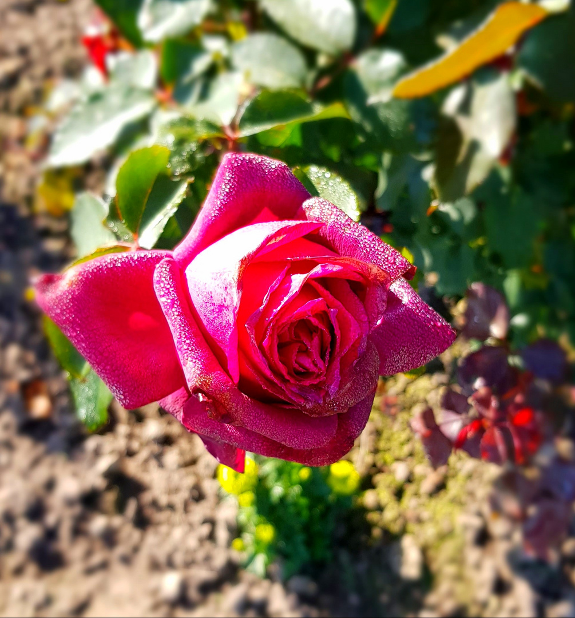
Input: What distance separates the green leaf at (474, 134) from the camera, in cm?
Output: 33.3 cm
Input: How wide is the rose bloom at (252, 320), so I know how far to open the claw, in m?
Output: 0.100 m
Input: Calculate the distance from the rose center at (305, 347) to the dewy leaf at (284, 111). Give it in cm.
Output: 9.5 cm
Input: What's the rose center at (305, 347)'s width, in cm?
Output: 1.6 cm
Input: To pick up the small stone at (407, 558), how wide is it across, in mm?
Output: 15 mm
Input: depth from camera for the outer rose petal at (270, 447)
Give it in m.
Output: 0.212 m
